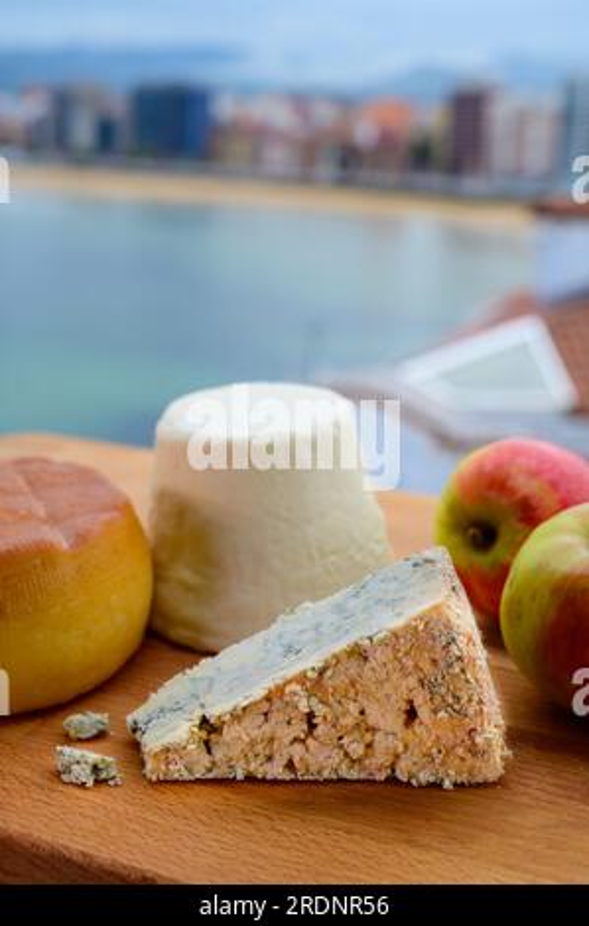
Okay, and how long is the cheese crumb at (85, 767)? In cm, please. Just the number.
Answer: 2.0
How wide is the white cheese round, so I know how far to open the claw? In cm, please. Just the number.
Answer: 10.0
Check whether the width of the blue cheese wedge at (341, 690) is under 10 cm. Yes or no?
Answer: yes
What's the distance from my viewpoint to the white cheese round? In cm, please. Just the number.
Answer: 69.4
